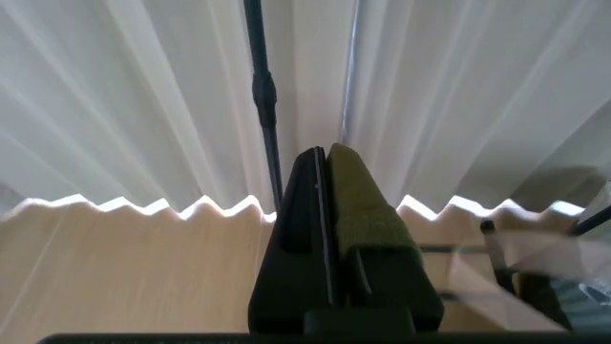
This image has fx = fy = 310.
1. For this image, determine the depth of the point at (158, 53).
64.1 cm or so.
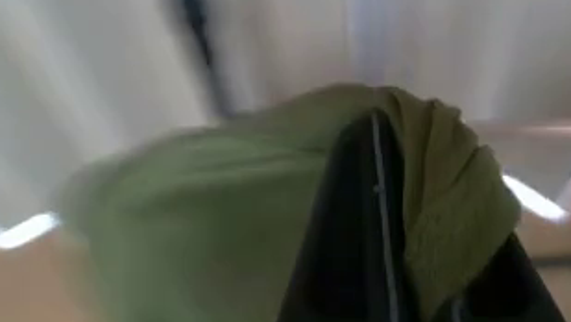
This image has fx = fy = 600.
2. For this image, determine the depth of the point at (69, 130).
98.9 cm or so.
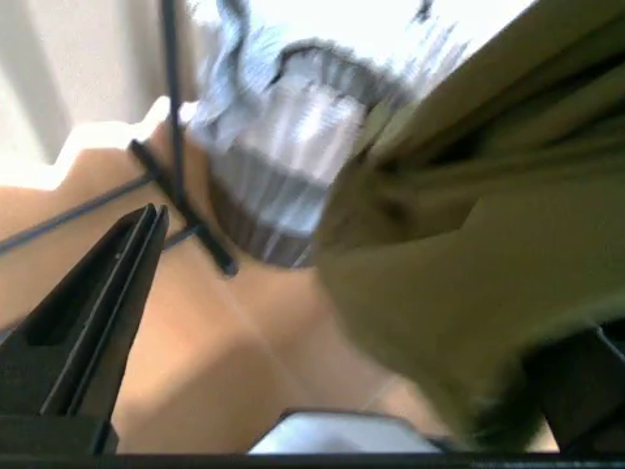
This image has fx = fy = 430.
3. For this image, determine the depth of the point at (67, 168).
89.3 cm or so.
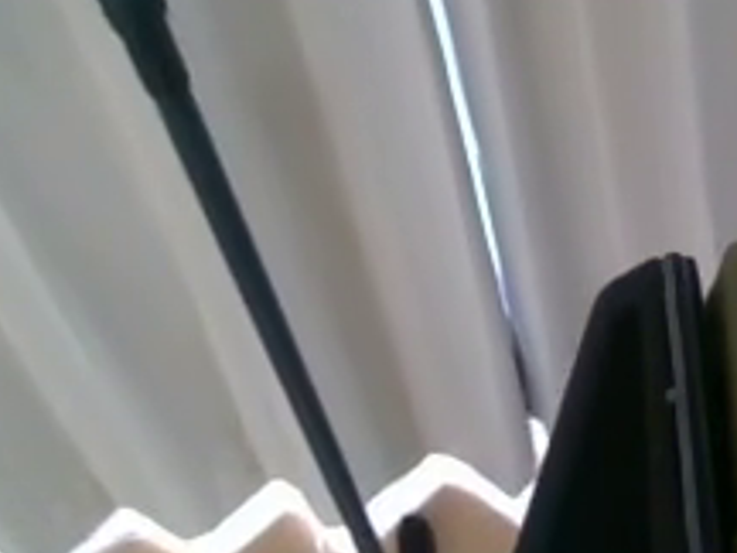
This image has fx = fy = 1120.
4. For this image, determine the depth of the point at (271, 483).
135.4 cm or so.
